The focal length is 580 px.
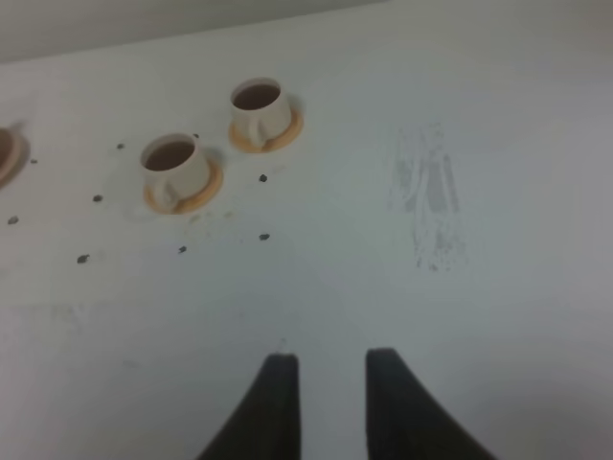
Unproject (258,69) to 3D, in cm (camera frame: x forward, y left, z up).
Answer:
(65.0, 5.2, 18.4)

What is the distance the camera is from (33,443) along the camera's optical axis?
0.40 metres

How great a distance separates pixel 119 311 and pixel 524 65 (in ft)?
1.44

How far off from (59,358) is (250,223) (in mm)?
183

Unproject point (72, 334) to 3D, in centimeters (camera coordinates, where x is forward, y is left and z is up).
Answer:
(45.6, 18.2, -7.9)

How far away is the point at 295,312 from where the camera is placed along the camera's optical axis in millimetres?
432

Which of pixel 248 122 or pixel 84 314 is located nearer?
pixel 84 314

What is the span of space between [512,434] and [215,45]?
544mm

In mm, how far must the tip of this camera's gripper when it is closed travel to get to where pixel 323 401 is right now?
275

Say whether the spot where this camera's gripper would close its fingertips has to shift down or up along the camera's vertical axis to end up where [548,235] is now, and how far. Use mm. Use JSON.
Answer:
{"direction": "up", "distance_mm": 30}

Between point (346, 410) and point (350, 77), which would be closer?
point (346, 410)

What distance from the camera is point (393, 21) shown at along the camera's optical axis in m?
0.66

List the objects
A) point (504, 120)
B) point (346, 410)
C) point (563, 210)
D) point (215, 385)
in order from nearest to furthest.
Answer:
point (346, 410)
point (215, 385)
point (563, 210)
point (504, 120)

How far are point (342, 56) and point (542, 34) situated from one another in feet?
0.67

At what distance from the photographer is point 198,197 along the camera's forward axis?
0.53m

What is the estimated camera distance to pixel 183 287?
0.47 meters

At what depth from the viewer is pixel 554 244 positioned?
0.43 m

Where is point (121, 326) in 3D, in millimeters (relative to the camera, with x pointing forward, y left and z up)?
(453, 143, -72)

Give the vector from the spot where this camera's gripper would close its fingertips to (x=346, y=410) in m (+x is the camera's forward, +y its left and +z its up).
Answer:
(0.257, -0.022, -0.084)

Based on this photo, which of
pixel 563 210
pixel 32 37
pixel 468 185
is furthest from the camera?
pixel 32 37

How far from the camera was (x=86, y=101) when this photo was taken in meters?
0.67

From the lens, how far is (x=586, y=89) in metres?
0.53

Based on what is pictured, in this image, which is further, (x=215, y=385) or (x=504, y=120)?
(x=504, y=120)

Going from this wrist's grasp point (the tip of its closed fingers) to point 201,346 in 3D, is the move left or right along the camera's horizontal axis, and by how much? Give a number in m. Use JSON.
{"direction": "left", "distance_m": 0.081}

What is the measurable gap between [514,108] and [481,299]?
211 mm

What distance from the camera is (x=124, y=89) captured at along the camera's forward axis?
67.3cm

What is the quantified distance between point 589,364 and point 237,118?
1.171ft
